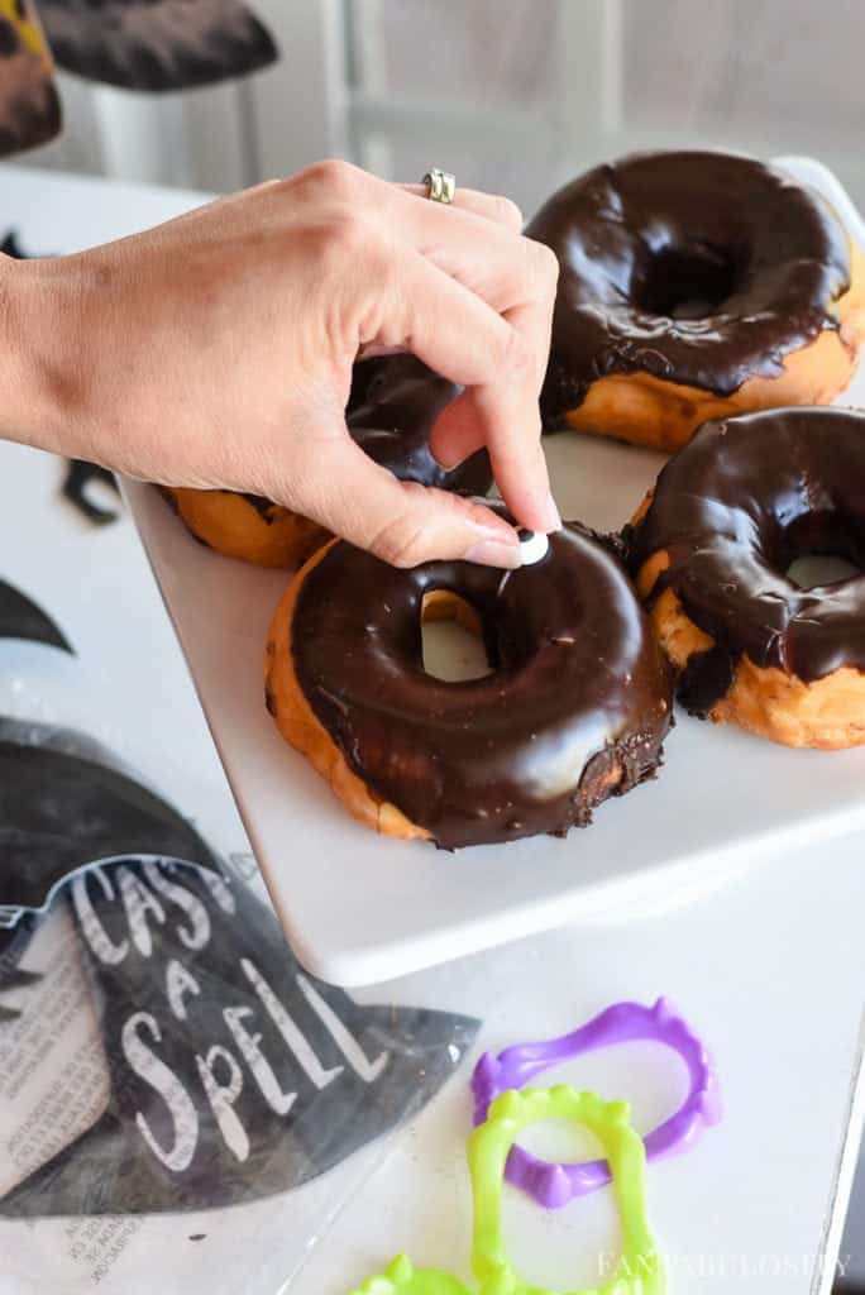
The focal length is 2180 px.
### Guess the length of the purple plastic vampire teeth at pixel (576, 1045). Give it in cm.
About 5 centimetres.

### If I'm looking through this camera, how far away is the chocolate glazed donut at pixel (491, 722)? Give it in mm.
About 438 millimetres.

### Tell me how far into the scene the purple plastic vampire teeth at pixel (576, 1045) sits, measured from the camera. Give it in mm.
About 489 millimetres.

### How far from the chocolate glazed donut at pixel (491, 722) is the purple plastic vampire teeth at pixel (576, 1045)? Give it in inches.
About 4 inches.

